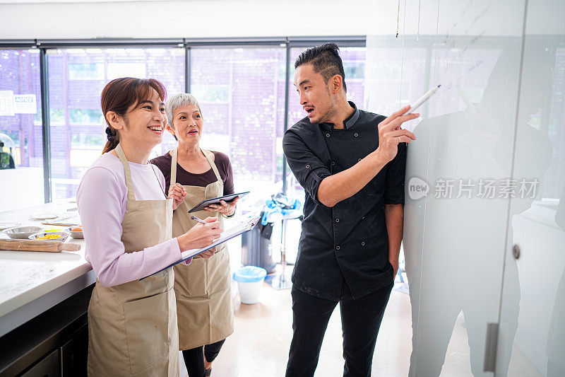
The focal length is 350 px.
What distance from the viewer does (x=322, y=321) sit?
4.62 ft

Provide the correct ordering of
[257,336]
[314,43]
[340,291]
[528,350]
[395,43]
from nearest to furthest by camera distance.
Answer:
[528,350] < [340,291] < [395,43] < [257,336] < [314,43]

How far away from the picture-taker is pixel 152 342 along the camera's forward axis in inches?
49.2

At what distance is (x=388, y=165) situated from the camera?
4.49ft

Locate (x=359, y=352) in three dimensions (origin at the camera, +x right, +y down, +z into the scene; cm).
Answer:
(31, 66, 142)

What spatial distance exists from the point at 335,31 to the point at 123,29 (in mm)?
2541

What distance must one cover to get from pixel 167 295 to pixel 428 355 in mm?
925

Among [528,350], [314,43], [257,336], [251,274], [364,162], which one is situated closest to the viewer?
[528,350]

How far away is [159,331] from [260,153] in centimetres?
334

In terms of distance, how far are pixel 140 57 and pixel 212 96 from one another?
3.46 feet

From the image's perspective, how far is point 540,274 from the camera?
55cm

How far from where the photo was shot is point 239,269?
137 inches

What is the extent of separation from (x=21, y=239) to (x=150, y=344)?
2.54 ft

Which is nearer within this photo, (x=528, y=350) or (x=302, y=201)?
(x=528, y=350)

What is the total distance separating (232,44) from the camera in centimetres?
419

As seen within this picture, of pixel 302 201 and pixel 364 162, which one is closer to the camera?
pixel 364 162

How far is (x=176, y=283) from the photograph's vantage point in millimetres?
1824

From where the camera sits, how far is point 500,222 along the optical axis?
675 millimetres

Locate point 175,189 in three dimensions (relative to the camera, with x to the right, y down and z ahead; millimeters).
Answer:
(-538, 4, 1767)

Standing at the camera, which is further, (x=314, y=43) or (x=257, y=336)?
(x=314, y=43)

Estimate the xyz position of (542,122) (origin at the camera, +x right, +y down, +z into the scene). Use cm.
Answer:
(41, -10, 55)

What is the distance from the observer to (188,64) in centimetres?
432

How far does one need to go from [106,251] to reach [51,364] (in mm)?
491
